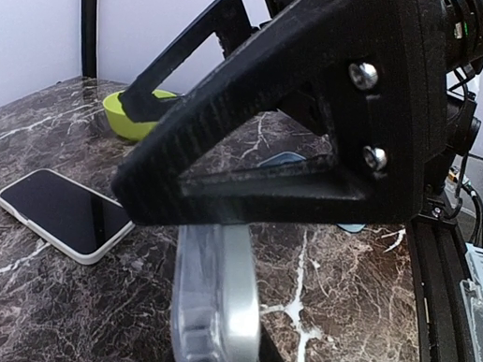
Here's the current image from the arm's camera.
Would moving the gripper 12 inches in its pointing direction leave it still before the phone case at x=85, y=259? (Y/N)
N
Estimate the left/right move needed to align the gripper with the phone case. (in inches) Use signs: + is left.
4.3
